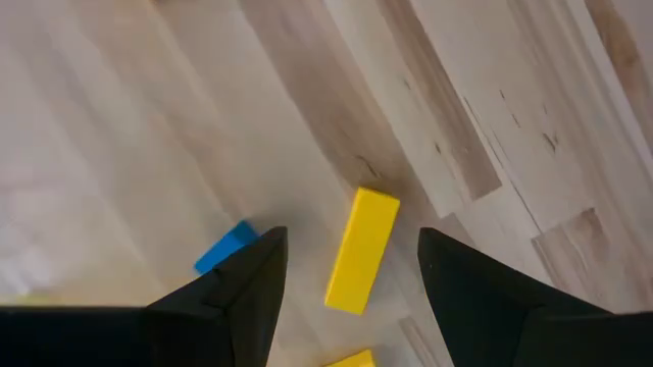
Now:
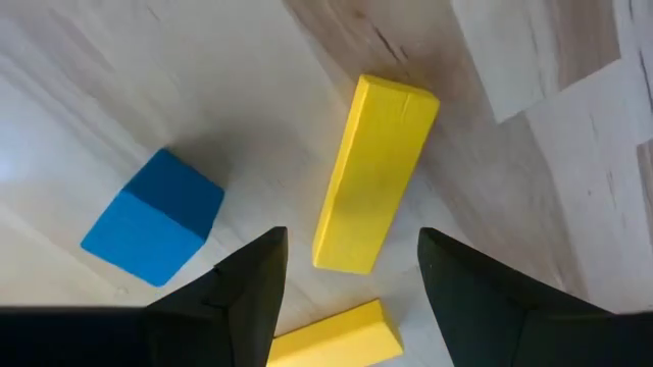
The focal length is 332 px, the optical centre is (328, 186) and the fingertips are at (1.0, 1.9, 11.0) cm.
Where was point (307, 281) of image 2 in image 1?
[318, 326]
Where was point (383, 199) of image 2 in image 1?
[370, 258]
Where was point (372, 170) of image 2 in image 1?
[364, 241]
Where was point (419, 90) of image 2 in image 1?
[388, 194]
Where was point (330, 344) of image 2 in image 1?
out of view
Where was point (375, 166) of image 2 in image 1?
[365, 239]
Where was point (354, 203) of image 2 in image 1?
[354, 260]
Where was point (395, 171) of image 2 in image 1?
[376, 242]
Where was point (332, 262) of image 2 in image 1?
[337, 302]
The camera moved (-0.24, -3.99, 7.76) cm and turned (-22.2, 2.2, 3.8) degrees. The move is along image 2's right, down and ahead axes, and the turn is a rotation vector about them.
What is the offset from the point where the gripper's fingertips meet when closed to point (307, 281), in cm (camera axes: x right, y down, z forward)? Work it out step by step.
Same point in image 1: (318, 326)
Lens distortion: small
With the camera's turn undone = (318, 326) rotated by (22.2, -2.2, -3.8) degrees = (311, 191)
Disparity in y = 191 − 281 = -90 px
Pixels from centre = 191 − 186 = 5 px
Depth = (focal length × move down − pixels from centre × move ahead) / disparity = (332 × (-3.99) − 5 × 7.76) / (-90) = (-1324.68 − 38.8) / (-90) = -1363.48 / (-90) = 15.1 cm
Right of the camera = (x − centre x) × depth / focal length = (307 − 328) × 15.1 / 332 = -1.0 cm
Down from the camera = (y − centre y) × depth / focal length = (281 − 186) × 15.1 / 332 = 4.3 cm
From the fingertips = (right, down, depth) − fingertips = (-1.0, 4.3, 15.1) − (1.0, 1.9, 11.0) = (-2.0, 2.4, 4.1) cm
Between the fingers? no
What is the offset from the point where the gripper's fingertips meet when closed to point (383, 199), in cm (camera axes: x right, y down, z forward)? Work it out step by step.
Same point in image 1: (370, 258)
Lens distortion: small
With the camera's turn undone = (370, 258) rotated by (22.2, -2.2, -3.8) degrees = (357, 125)
Disparity in y = 125 − 199 = -74 px
Pixels from centre = 125 − 186 = -61 px
Depth = (focal length × move down − pixels from centre × move ahead) / disparity = (332 × (-3.99) − (-61) × 7.76) / (-74) = (-1324.68 − (-473.36)) / (-74) = -851.32 / (-74) = 11.5 cm
Right of the camera = (x − centre x) × depth / focal length = (383 − 328) × 11.5 / 332 = 1.9 cm
Down from the camera = (y − centre y) × depth / focal length = (199 − 186) × 11.5 / 332 = 0.5 cm
From the fingertips = (right, down, depth) − fingertips = (1.9, 0.5, 11.5) − (1.0, 1.9, 11.0) = (0.9, -1.4, 0.5) cm
Between the fingers? maybe
